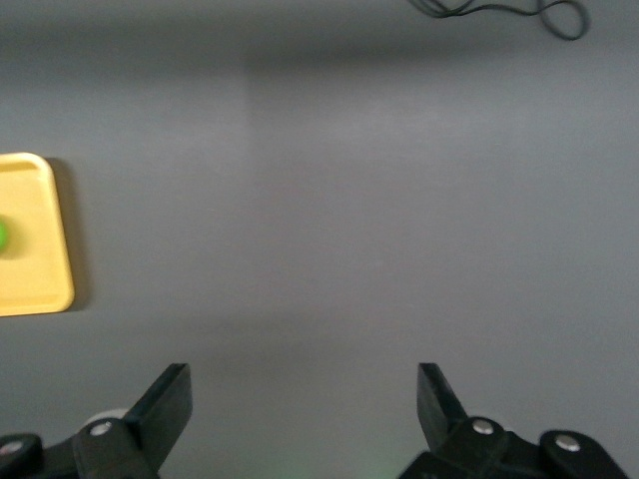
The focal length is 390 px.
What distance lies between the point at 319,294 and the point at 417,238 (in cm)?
18.7

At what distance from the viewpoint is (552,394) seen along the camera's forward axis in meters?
0.651

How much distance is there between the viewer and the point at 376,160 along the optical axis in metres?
0.617

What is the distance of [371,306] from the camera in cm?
64.7

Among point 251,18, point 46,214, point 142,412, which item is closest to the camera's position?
point 142,412

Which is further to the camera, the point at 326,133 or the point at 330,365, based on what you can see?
the point at 330,365

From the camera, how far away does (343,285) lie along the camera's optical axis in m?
0.645

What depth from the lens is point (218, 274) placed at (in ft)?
2.142

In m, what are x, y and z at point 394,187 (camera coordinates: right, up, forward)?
(0.117, 0.087, 0.621)

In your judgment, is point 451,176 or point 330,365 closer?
point 451,176

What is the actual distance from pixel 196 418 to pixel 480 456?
705mm

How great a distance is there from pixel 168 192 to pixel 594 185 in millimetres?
687

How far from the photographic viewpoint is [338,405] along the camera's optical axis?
26.50 inches

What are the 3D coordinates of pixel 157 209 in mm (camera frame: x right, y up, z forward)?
(-275, 54, 644)

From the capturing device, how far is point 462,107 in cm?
60.0

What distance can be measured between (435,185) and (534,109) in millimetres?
190

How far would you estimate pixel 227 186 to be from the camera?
2.075 feet
